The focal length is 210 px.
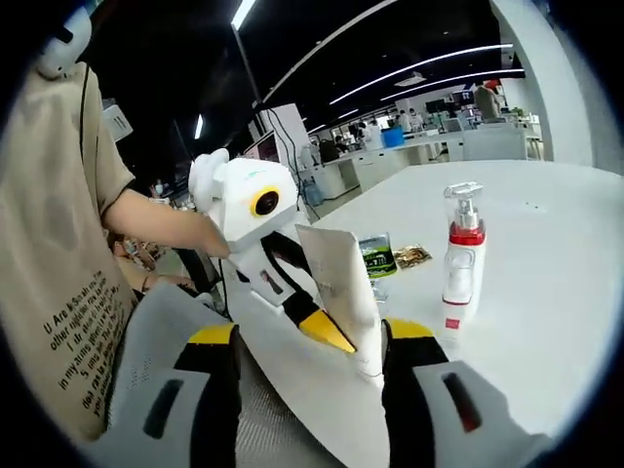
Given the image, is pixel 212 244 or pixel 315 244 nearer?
pixel 315 244

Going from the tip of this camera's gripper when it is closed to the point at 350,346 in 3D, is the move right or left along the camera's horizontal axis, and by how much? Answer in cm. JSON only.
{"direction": "right", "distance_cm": 1.9}

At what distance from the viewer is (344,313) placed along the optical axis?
0.431 feet

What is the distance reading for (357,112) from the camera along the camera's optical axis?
4785mm

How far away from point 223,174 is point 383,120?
5.686 m

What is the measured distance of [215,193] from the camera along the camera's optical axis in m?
0.147

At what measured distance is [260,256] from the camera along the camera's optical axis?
176 millimetres

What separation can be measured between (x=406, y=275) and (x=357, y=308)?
23.6 cm

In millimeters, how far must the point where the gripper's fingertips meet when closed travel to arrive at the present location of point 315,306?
27

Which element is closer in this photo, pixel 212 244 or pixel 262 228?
pixel 262 228

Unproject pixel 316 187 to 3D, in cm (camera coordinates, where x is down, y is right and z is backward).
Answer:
(-88.6, 11.5, -392.4)

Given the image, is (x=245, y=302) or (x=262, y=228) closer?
(x=262, y=228)

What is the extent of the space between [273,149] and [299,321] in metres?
0.657

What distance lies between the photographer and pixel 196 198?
14.3 centimetres

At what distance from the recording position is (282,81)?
303.5cm

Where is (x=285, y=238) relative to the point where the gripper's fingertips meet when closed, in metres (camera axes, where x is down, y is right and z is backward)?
(-0.051, -0.035, -0.063)

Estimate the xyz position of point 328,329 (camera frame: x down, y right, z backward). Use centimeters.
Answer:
(7.2, 1.3, -14.3)

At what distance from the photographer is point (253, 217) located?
0.156m

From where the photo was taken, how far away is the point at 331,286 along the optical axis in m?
0.130

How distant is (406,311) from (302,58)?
12.069 ft

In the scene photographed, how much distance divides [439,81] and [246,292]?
18.717 ft

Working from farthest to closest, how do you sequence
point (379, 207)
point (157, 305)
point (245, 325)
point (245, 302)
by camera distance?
1. point (379, 207)
2. point (245, 302)
3. point (245, 325)
4. point (157, 305)

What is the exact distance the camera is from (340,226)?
0.621 meters

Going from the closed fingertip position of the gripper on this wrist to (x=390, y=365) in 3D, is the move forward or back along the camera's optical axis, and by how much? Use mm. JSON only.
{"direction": "back", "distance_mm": 58}

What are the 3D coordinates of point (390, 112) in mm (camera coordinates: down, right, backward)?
(-3172, 2101, -4425)

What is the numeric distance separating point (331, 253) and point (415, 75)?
5522mm

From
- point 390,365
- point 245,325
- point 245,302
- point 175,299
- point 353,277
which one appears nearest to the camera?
point 390,365
